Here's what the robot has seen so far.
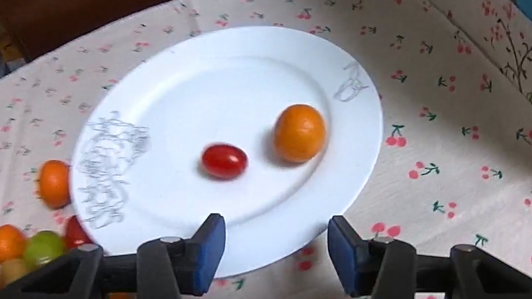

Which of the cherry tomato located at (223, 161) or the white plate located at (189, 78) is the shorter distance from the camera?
the cherry tomato
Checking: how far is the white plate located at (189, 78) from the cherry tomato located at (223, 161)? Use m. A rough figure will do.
approx. 0.10 metres
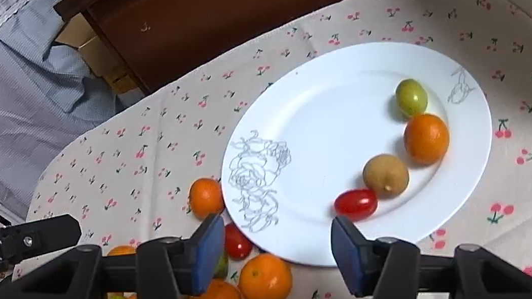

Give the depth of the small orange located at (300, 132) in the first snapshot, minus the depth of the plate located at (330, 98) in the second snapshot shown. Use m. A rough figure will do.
-0.12 metres
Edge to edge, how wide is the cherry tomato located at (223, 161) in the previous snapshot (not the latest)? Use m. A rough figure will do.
approx. 0.03 metres
